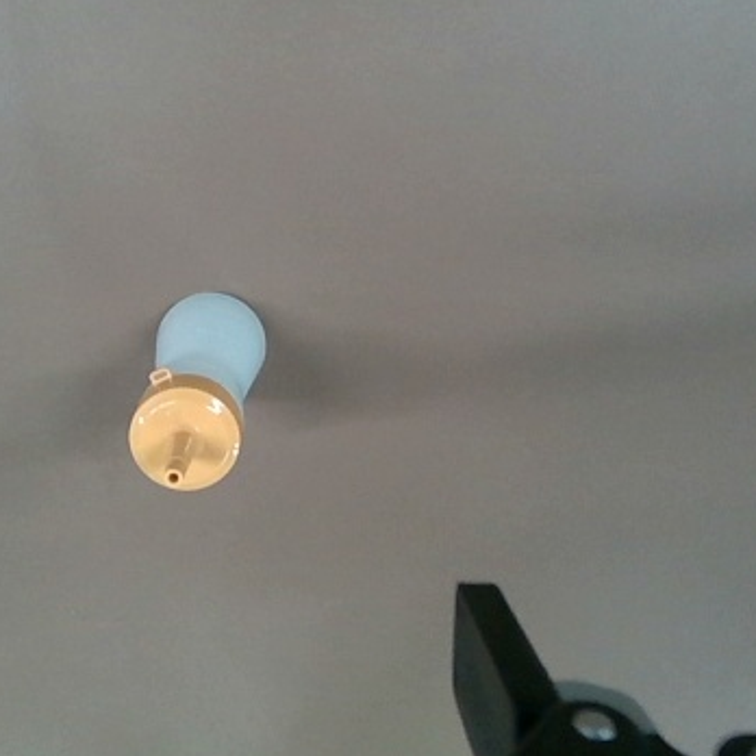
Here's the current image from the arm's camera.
can u tell if the orange cap @ (187,435) is left or right of gripper
Answer:
left
Is the orange cap @ (187,435) beyond where the jaws end up after a 40 centimeters advance along their pointing direction? Write 1 for yes and 0 for no.
Answer:
0
